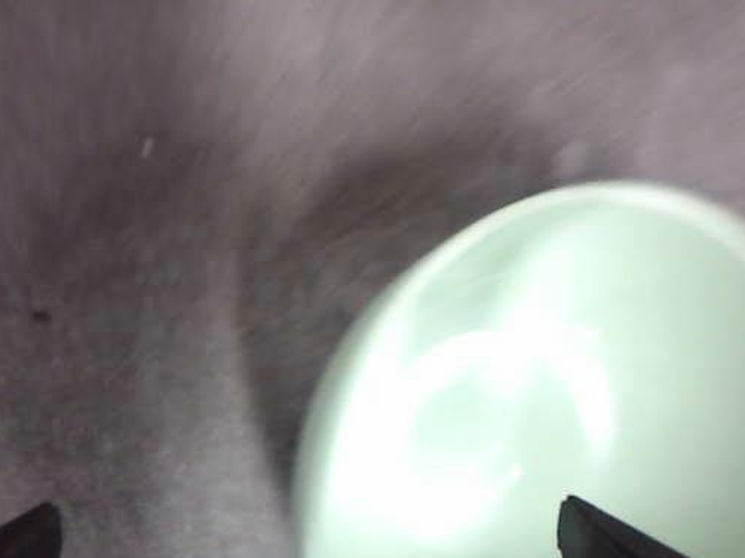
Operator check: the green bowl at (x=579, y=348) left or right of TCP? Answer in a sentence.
In the photo, the green bowl at (x=579, y=348) is found to the right of the gripper.

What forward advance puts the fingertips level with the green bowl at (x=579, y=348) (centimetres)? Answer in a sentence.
In the gripper's forward direction, the gap from the tips to the green bowl at (x=579, y=348) measures 7.6 cm.

